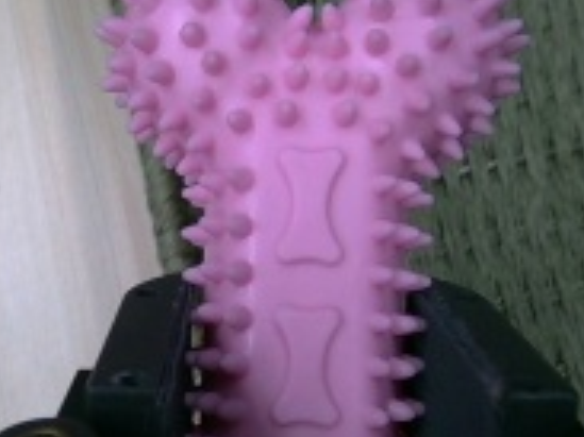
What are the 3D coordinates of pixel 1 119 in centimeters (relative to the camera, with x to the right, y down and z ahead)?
(-11.6, -3.9, 27.0)

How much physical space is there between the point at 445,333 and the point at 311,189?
0.84 inches

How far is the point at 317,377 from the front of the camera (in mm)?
74

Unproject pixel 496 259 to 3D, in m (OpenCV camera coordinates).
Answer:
(0.073, 0.015, 0.257)

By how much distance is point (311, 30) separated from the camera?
82mm

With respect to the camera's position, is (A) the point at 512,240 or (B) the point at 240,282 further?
(A) the point at 512,240

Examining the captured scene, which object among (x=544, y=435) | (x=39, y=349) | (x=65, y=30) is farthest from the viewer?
(x=65, y=30)

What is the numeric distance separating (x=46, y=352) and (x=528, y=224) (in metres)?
0.183

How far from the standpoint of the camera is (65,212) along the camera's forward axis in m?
0.262

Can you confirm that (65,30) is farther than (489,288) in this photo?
Yes

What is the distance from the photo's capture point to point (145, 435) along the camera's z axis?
6.3 centimetres

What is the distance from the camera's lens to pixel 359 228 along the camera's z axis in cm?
7.8

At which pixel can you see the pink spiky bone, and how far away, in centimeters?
(314,291), 7.7 centimeters

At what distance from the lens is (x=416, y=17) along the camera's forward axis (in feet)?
0.267

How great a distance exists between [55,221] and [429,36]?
21.1 cm

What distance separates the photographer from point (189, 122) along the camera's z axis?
82 mm

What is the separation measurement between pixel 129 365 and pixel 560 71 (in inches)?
9.64

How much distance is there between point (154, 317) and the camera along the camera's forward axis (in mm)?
78
